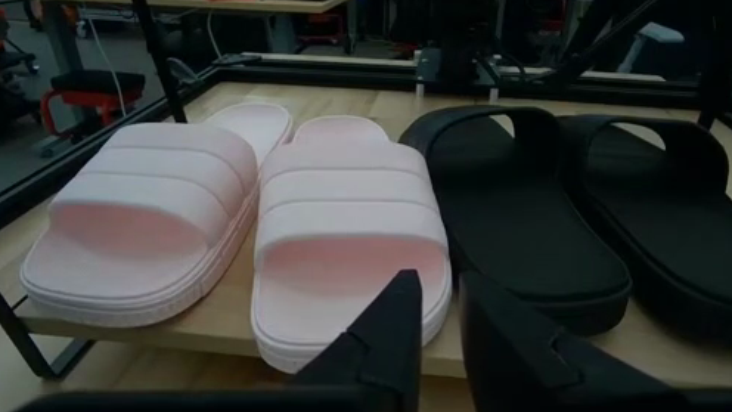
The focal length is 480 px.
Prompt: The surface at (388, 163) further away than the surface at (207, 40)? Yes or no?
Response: No

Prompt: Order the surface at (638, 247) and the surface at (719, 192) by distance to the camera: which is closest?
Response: Going with the surface at (638, 247).

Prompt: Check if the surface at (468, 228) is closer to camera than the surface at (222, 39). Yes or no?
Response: Yes

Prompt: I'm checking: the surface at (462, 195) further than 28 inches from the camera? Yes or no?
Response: No

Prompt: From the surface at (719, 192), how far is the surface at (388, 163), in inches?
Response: That's roughly 8.7 inches.

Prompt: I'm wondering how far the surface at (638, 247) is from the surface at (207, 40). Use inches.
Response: The distance is about 102.6 inches.

